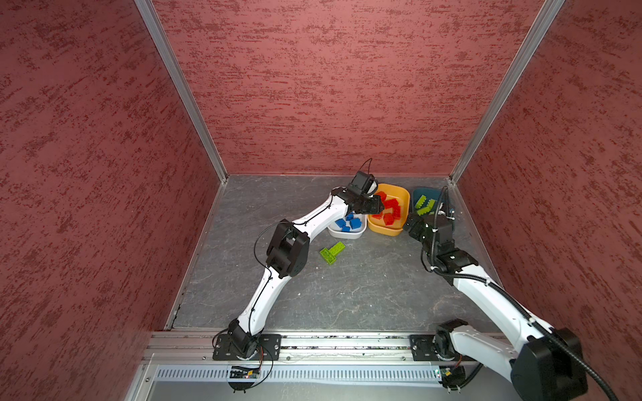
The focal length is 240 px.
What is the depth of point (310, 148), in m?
1.140
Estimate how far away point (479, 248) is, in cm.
102.7
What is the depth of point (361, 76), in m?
0.873
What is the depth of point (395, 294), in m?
0.869
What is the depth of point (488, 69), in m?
0.871
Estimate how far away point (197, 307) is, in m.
0.833
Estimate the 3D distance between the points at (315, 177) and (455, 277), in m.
0.819
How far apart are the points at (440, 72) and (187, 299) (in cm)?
120.8
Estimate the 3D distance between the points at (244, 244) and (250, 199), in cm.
24.6
